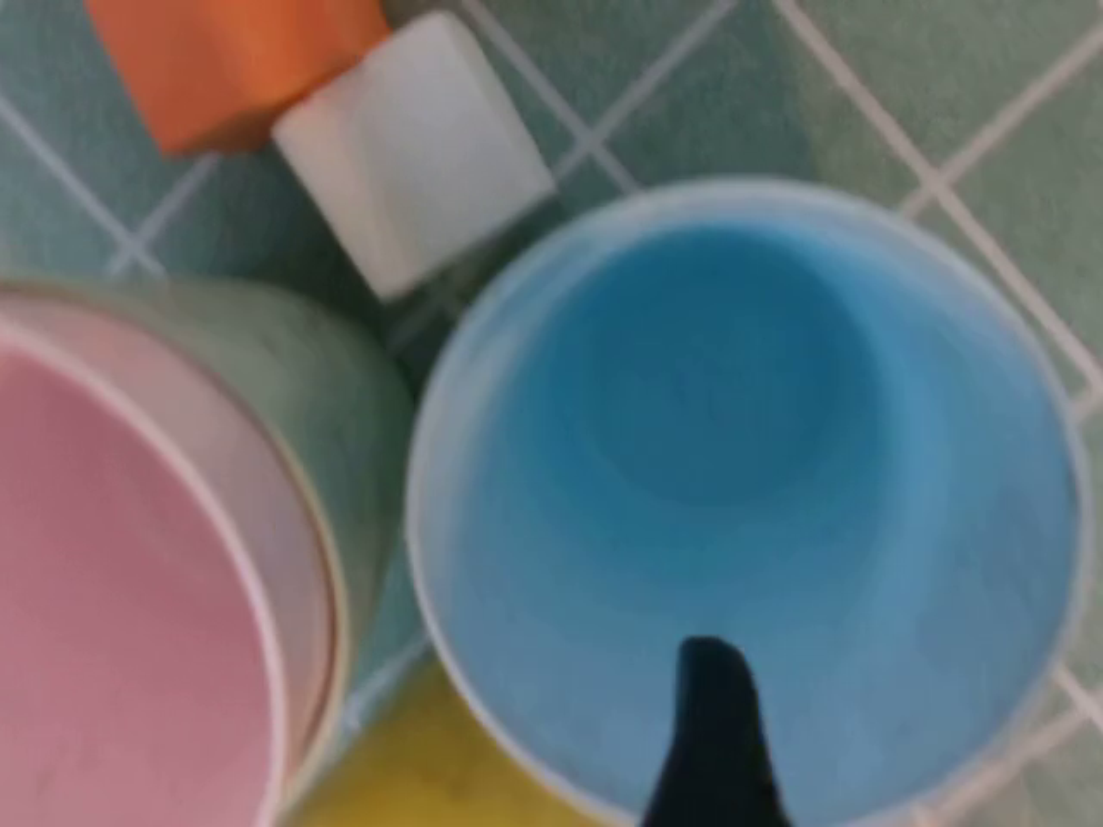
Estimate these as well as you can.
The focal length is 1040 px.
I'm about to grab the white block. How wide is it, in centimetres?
Roughly 3.6 centimeters.

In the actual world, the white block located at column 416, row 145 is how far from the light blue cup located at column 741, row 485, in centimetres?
Roughly 8.6 centimeters in a straight line.

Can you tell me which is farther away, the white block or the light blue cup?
The farther one is the light blue cup.

